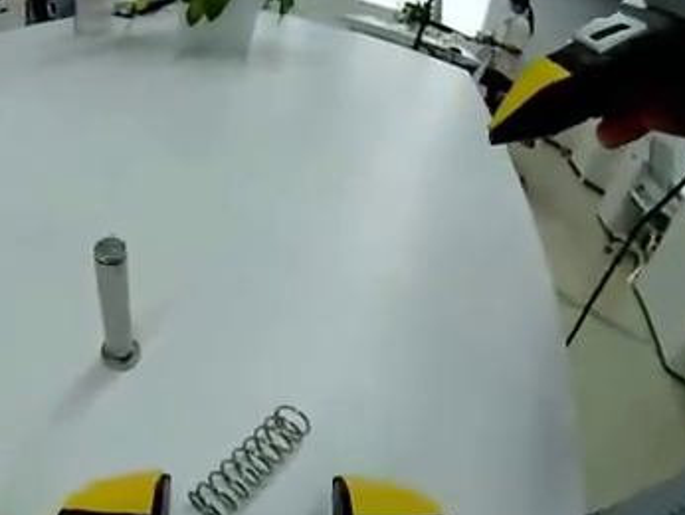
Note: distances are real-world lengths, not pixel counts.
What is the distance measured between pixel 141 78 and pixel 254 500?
1.705ft

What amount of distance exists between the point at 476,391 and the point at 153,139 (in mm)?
309

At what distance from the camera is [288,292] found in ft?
0.716

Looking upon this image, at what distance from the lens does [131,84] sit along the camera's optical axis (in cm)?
43.9

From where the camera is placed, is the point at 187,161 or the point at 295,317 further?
the point at 187,161

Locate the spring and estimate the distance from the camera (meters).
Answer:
[252,464], 0.136 meters

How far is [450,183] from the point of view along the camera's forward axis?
0.420 m

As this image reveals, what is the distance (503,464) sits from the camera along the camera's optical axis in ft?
0.555

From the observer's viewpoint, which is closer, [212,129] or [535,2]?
[212,129]

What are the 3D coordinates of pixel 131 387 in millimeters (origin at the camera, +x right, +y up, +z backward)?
(-82, -52, -145)

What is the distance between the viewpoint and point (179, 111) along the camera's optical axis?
1.266 feet

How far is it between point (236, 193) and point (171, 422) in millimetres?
180

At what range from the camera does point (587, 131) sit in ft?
13.756

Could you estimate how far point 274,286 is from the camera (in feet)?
0.717

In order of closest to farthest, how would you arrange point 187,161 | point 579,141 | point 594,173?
point 187,161 → point 594,173 → point 579,141

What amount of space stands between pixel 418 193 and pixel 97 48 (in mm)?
616

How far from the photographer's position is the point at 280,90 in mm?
533

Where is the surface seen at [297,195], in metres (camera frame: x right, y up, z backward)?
(-0.032, 0.046, -0.305)
